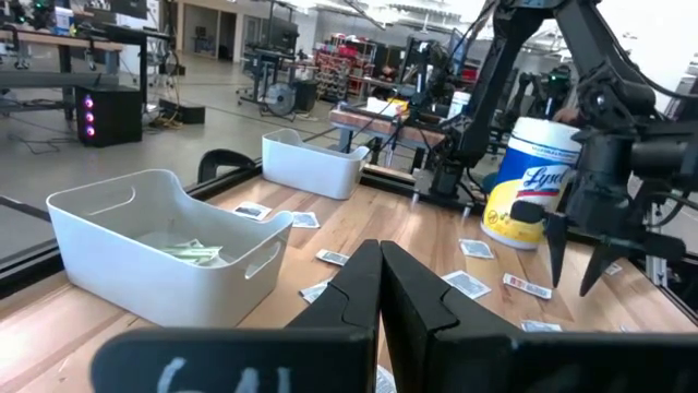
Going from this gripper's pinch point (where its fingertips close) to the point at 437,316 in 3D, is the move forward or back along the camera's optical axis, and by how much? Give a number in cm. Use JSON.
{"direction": "back", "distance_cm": 4.7}

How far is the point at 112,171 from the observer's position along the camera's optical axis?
101.06 inches

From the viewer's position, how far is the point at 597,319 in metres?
0.451

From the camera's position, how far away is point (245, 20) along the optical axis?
4.791 meters

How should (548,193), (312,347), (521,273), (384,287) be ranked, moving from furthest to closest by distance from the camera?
(548,193) → (521,273) → (384,287) → (312,347)

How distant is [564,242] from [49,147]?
3555 mm

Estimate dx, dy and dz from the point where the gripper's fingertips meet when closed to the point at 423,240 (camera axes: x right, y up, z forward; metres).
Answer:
(0.106, -0.044, 0.462)

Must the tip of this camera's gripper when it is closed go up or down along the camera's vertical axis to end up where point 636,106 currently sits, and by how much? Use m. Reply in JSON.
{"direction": "up", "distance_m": 0.132}

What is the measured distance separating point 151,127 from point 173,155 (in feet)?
2.731

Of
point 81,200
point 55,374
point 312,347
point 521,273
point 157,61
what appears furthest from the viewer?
point 157,61

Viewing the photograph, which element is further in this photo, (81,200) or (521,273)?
(521,273)

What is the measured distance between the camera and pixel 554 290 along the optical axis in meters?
0.497

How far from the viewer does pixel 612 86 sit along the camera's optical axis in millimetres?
424

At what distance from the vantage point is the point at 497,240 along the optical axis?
0.623 meters

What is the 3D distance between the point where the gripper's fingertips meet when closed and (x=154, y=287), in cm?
25.0

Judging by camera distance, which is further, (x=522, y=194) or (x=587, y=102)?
(x=522, y=194)

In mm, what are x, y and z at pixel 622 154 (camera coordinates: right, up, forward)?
(325, 56, 419)

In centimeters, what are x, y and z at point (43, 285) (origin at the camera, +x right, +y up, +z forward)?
(-28.7, -7.8, 32.6)

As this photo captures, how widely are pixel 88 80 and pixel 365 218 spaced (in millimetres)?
3339

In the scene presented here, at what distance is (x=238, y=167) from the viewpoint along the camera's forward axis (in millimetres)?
673

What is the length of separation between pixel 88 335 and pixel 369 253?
12.07 inches

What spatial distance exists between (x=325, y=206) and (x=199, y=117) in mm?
3787

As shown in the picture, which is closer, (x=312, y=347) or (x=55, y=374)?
(x=312, y=347)

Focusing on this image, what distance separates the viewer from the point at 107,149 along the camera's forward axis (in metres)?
2.951

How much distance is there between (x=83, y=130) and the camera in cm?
289.9

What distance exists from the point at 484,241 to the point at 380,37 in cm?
422.3

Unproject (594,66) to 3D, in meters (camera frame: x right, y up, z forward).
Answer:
(0.315, 0.175, 0.453)
